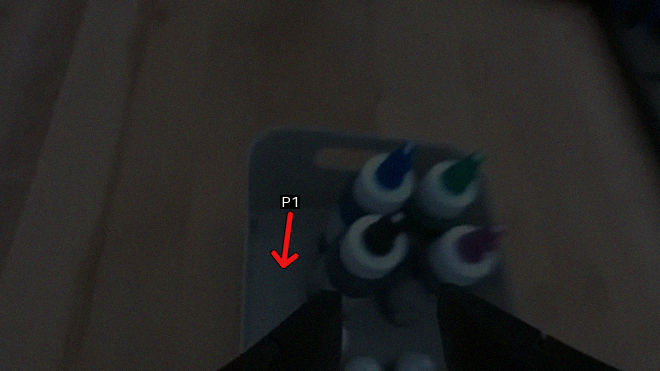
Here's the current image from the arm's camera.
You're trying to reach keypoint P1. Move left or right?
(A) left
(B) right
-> (A) left
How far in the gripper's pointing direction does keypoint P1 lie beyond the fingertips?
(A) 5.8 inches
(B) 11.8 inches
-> (A) 5.8 inches
